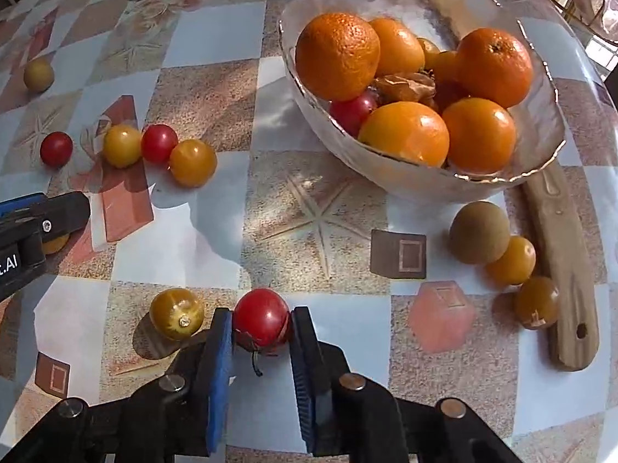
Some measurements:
**Question:** 0.04 m: is the red cherry tomato at (261, 316) wider than that? Answer yes or no. Answer 'null' if you can't see it.
**Answer:** no

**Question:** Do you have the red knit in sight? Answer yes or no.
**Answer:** no

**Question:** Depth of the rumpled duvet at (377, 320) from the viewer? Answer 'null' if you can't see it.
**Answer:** null

